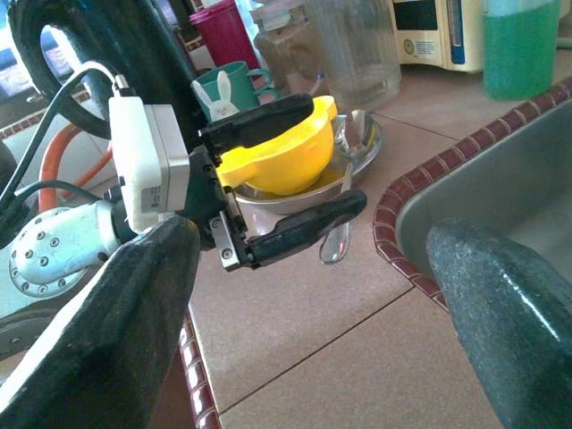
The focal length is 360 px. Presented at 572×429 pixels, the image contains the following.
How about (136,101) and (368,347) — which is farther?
(368,347)

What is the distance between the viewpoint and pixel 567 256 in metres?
0.382

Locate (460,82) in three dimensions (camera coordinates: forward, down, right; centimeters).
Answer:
(42.9, -15.2, 21.0)

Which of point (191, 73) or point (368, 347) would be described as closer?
point (368, 347)

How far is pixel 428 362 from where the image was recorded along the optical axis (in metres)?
0.187

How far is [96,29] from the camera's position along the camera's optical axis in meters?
0.444

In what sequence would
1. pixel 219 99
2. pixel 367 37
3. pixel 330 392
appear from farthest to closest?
pixel 219 99
pixel 367 37
pixel 330 392

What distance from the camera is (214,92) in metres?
0.468

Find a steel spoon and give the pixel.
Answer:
(346, 184)

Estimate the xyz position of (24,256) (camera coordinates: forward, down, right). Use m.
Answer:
(0.208, 0.028, -0.154)

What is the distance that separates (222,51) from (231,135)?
594 millimetres

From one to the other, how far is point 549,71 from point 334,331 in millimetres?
328

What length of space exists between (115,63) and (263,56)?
201mm

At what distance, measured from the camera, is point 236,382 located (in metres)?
0.218

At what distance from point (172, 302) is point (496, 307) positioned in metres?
0.067

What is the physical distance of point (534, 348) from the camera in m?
0.061

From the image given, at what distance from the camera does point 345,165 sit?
0.325 metres

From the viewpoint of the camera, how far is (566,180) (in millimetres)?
392
